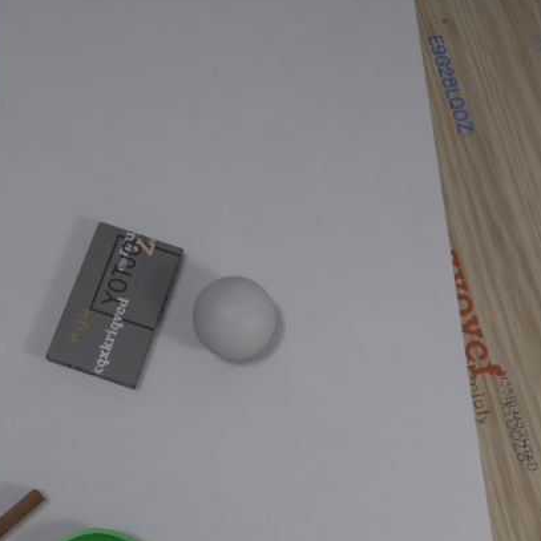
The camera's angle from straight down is 21°.
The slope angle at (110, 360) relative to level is 0°.
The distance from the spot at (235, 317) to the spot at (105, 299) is 4 inches.
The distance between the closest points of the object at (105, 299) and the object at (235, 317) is 1 inch.
